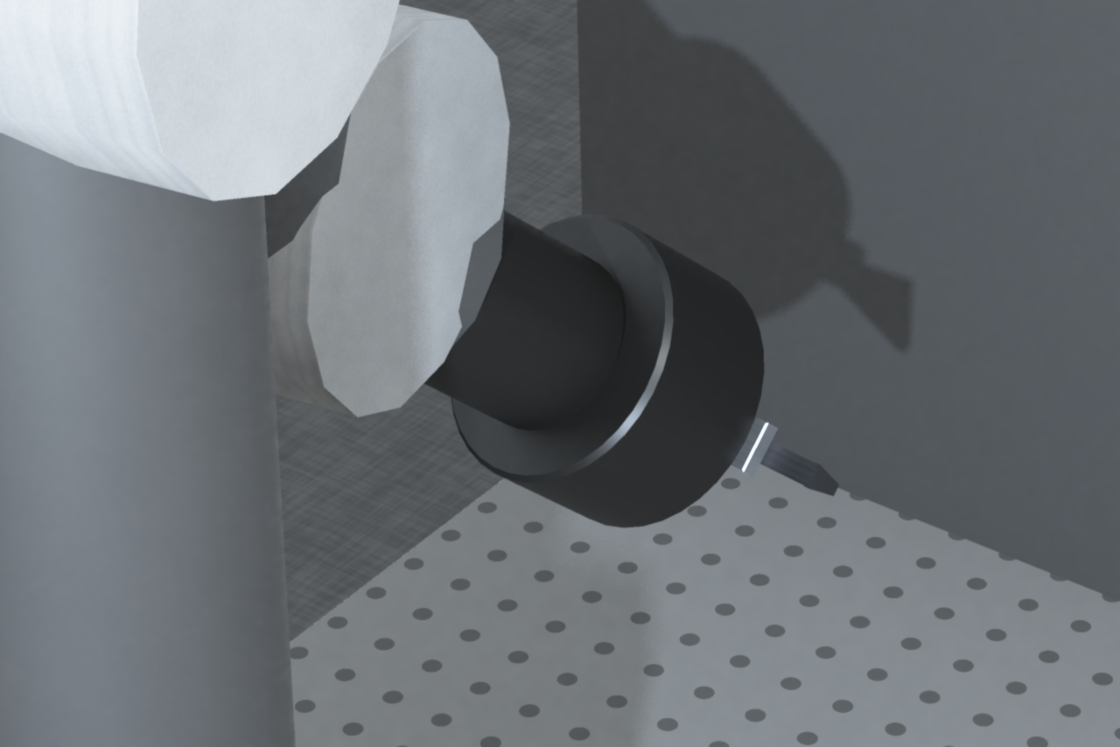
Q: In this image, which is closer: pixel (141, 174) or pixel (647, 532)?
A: Pixel (141, 174)
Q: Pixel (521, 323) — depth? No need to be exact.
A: 1.1 m
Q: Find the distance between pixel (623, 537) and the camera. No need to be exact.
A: 1.4 m
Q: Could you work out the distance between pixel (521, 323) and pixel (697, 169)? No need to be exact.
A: 0.3 m
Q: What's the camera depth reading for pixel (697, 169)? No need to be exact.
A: 1.4 m
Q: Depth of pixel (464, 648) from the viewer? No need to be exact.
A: 1.4 m
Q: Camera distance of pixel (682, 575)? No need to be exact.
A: 1.4 m
